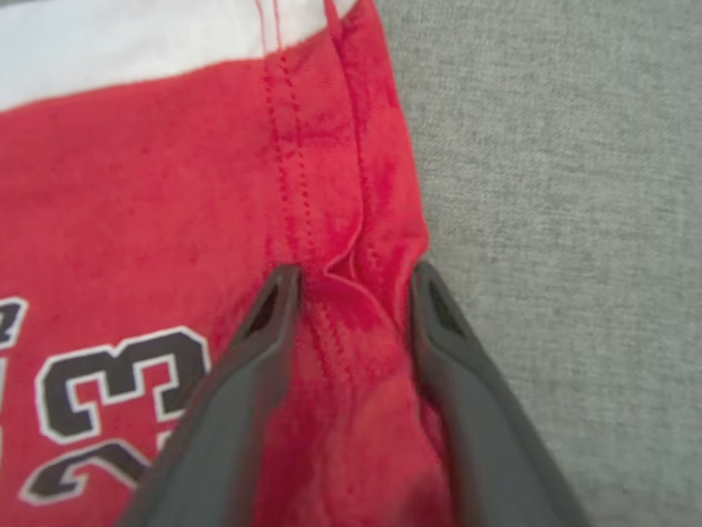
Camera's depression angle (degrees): 78
